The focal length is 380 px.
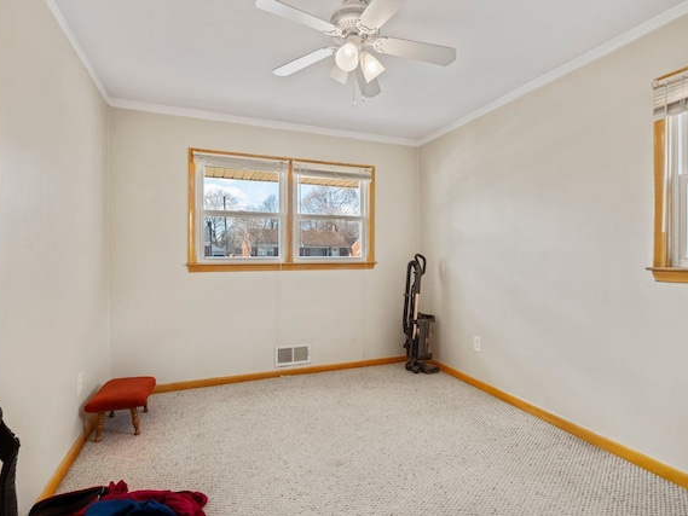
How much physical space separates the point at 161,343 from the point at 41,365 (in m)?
1.64

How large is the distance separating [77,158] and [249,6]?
4.81ft

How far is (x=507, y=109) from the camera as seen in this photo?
126 inches

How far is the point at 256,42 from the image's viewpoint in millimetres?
2387

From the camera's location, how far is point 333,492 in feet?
6.62

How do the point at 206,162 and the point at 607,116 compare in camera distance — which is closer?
the point at 607,116

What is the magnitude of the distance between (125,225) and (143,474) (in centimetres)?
208

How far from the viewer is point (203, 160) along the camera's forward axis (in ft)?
11.9

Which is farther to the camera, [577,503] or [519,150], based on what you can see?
[519,150]

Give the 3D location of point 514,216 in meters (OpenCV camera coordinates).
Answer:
(1.44, -0.35, 3.16)

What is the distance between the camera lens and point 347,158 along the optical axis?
13.7ft

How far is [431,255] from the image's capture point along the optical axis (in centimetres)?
432

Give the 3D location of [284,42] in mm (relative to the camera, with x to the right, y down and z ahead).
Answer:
(-372, -1361, 2383)

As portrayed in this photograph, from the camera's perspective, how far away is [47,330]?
1944mm

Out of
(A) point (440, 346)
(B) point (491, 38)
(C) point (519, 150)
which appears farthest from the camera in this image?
(A) point (440, 346)

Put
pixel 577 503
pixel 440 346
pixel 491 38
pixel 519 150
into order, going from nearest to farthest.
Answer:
pixel 577 503 → pixel 491 38 → pixel 519 150 → pixel 440 346

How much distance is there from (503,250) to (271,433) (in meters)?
2.40

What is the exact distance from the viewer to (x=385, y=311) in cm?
435

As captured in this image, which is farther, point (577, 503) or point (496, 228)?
point (496, 228)

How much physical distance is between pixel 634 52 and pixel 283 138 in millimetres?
2908

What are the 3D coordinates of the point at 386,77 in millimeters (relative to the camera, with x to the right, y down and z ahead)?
(325, -1371, 2855)

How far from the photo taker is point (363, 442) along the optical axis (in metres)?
2.54

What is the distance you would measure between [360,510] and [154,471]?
1240 mm
